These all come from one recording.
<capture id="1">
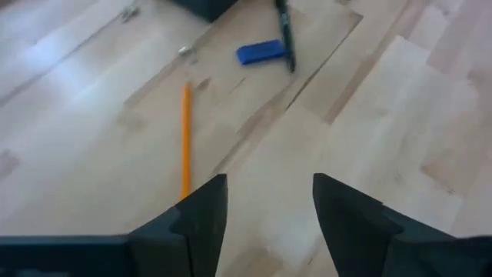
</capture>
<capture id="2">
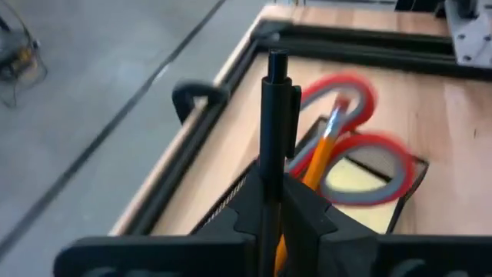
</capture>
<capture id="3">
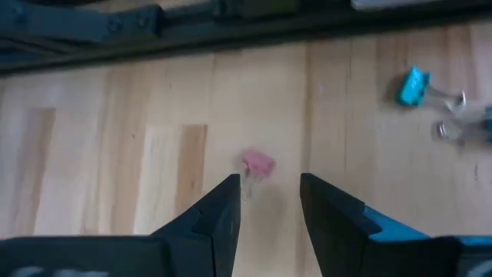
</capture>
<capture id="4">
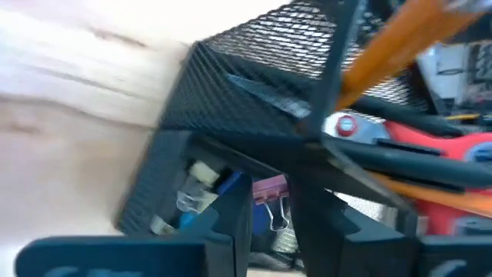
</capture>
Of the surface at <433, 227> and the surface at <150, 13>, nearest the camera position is the surface at <433, 227>.
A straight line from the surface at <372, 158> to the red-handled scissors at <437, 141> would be 0.036m long.
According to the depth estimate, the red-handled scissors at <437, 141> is 0.111m from the camera.
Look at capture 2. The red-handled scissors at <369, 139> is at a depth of 0.121m.
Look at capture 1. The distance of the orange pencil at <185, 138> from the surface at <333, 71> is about 0.169m.
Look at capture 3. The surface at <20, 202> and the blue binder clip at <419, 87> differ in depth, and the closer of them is the blue binder clip at <419, 87>.
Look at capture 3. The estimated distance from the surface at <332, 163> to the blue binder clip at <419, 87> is 0.051m.
